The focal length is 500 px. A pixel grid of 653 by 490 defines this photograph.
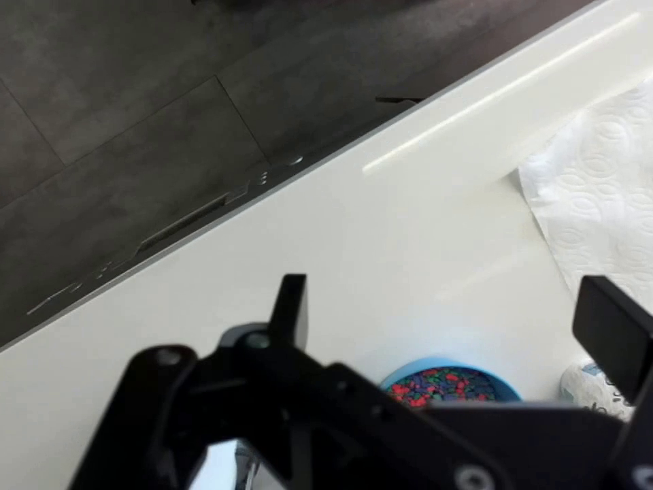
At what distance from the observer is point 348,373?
0.095 m

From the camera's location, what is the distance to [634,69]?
1.454 ft

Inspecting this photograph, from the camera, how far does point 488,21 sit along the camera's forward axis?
121.3 cm

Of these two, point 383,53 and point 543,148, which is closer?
point 543,148

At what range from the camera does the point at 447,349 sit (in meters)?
0.516

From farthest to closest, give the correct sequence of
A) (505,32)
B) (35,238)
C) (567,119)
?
(35,238)
(505,32)
(567,119)

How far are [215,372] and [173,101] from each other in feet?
4.202

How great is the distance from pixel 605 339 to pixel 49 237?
1493 mm

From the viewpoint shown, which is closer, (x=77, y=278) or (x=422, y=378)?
(x=422, y=378)

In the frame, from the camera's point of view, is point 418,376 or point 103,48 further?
point 103,48

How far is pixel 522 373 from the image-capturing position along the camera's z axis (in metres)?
0.523

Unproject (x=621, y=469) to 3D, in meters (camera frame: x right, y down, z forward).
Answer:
(0.042, 0.032, 0.069)

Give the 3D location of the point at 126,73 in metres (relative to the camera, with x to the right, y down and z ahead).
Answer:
(-0.496, -0.425, 1.263)

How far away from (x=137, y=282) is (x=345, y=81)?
907 mm

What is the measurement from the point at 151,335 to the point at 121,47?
3.230 feet

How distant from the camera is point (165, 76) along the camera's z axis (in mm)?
1262

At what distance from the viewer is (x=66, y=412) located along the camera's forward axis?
53.9 cm

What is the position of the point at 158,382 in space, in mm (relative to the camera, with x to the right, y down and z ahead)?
(-33, 27, 100)

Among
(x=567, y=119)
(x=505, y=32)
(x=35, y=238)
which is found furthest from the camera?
(x=35, y=238)

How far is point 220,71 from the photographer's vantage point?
1.256m

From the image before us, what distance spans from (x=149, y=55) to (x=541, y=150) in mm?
1079

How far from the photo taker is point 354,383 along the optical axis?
3.64 inches

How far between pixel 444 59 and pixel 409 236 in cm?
90.6
